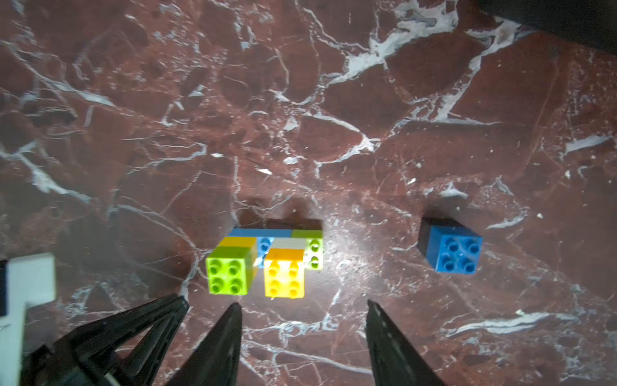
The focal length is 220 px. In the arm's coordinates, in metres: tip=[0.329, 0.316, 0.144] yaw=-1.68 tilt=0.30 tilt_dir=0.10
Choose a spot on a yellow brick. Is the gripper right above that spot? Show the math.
Yellow brick: pixel (283, 266)
Spot straight below the gripper: (313, 219)
Offset right in the picture ≈ -0.022 m
Offset up in the picture ≈ -0.020 m
Picture right, in the arm's axes = (cos(yaw), sin(yaw)) = (cos(-1.68), sin(-1.68)) = (-0.109, -0.994)
Picture up, in the arm's axes = (-sin(yaw), cos(yaw)) = (0.994, -0.109)
Move = offset right × picture right + offset up × picture up = -0.022 × (-0.109, -0.994) + (-0.020) × (0.994, -0.109) = (-0.017, 0.024) m
Target = tip + move = (0.329, 0.316) + (-0.017, 0.024) = (0.312, 0.340) m
Length of the move = √((-0.017)² + 0.024²) = 0.029 m
Lined up (within 0.02 m)? 0.029 ≥ 0.02, so no
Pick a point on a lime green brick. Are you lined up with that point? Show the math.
Lime green brick: pixel (230, 268)
Spot straight below the gripper: (313, 219)
Offset right in the picture ≈ -0.066 m
Offset up in the picture ≈ -0.023 m
Picture right, in the arm's axes = (cos(yaw), sin(yaw)) = (cos(-1.68), sin(-1.68)) = (-0.109, -0.994)
Picture up, in the arm's axes = (-sin(yaw), cos(yaw)) = (0.994, -0.109)
Move = offset right × picture right + offset up × picture up = -0.066 × (-0.109, -0.994) + (-0.023) × (0.994, -0.109) = (-0.016, 0.068) m
Target = tip + move = (0.329, 0.316) + (-0.016, 0.068) = (0.313, 0.384) m
Length of the move = √((-0.016)² + 0.068²) = 0.070 m
Lined up (within 0.02 m)? 0.070 ≥ 0.02, so no
